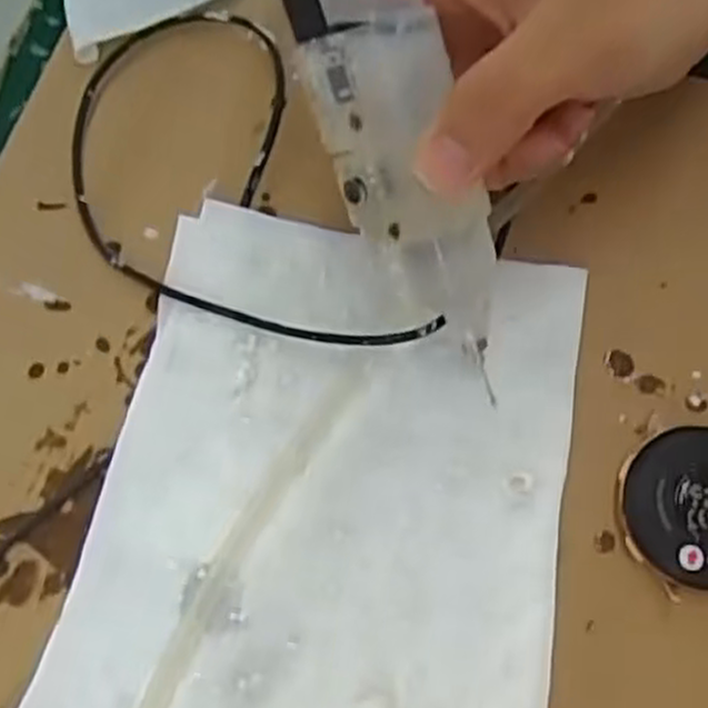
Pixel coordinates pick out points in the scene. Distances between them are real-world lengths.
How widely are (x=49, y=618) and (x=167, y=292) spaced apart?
0.312 feet

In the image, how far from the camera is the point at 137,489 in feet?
0.80

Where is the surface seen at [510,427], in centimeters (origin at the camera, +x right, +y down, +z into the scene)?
(4.4, 2.1, 24.5)

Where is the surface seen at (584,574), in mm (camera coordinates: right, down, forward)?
(61, 58, 230)

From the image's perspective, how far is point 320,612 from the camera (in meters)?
0.23

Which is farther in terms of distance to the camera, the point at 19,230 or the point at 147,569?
the point at 19,230

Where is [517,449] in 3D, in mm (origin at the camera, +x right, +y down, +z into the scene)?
(46, 26, 241)

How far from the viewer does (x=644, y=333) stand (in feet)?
0.84

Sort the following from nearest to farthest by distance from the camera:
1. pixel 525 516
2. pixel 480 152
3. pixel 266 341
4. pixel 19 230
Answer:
1. pixel 480 152
2. pixel 525 516
3. pixel 266 341
4. pixel 19 230

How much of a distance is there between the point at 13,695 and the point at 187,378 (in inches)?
3.61

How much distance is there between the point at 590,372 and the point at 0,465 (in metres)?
0.17

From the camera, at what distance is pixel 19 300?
0.896 feet

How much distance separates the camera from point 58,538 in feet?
0.81

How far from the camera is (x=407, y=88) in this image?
21.4cm

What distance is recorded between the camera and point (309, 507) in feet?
0.79

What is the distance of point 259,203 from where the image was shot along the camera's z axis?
0.28 m

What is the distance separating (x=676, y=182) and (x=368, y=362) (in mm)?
114

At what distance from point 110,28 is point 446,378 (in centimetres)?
16.6

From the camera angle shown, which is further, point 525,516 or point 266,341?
point 266,341

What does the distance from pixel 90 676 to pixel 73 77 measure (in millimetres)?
190

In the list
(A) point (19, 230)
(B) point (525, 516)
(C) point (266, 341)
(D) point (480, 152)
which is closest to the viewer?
(D) point (480, 152)

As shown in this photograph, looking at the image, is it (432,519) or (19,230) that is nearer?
(432,519)

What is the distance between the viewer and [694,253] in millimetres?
262
